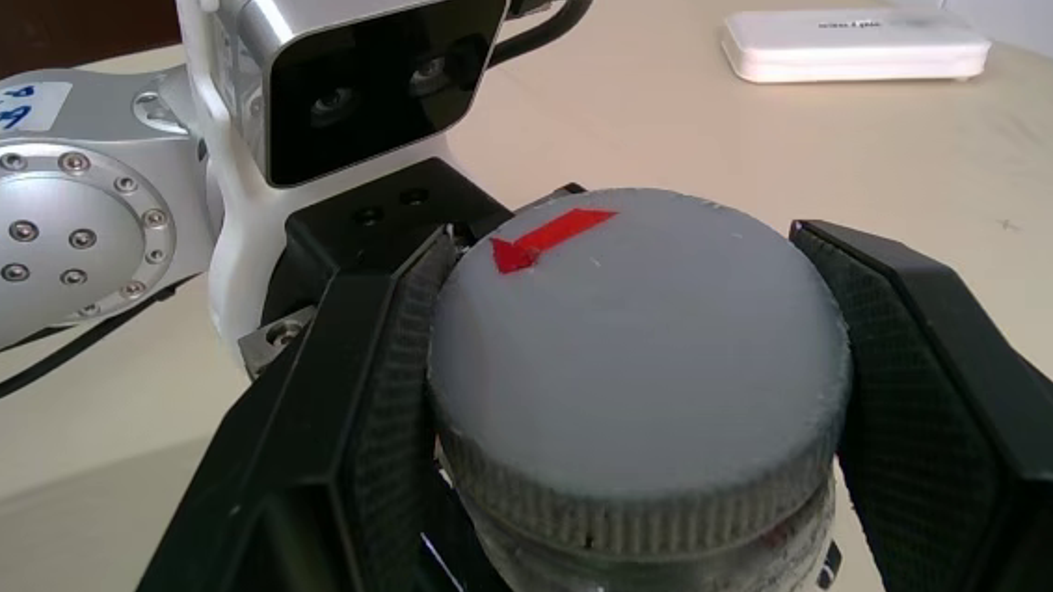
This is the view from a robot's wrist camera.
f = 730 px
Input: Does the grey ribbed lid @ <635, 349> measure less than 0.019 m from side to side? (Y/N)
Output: N
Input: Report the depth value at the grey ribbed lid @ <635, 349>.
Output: 78 mm
